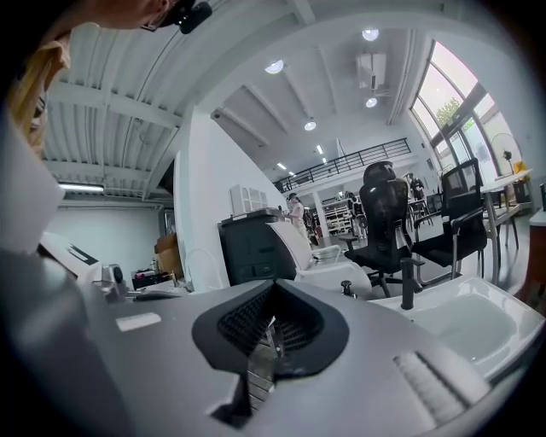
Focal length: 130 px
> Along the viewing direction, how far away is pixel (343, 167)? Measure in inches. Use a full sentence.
From the lens, pixel (343, 167) is about 198.8 in away.
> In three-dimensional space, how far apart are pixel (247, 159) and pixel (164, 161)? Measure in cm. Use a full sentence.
Pixel (164, 161) lies at a distance from pixel (247, 159) of about 214.0 cm.
